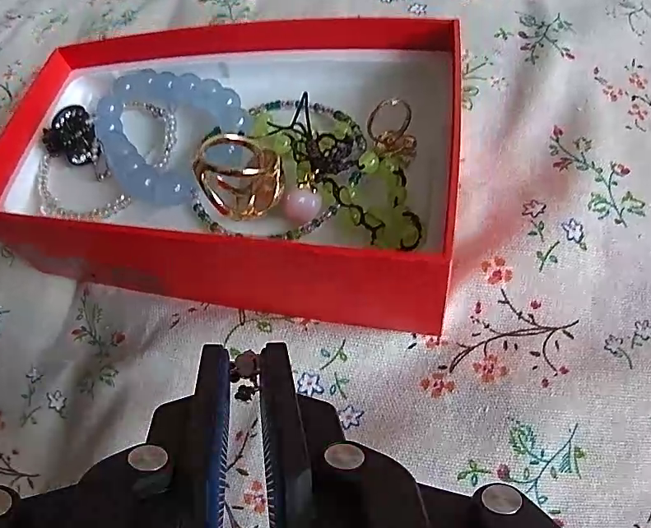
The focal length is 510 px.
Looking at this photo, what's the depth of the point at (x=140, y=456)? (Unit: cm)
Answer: 7.6 cm
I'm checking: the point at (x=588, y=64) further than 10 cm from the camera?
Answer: yep
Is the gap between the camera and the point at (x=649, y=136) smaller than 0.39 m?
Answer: yep
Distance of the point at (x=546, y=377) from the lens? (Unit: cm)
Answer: 15.8 cm
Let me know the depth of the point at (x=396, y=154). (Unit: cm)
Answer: 15.4 cm
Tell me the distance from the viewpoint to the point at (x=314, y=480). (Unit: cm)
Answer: 7.9 cm
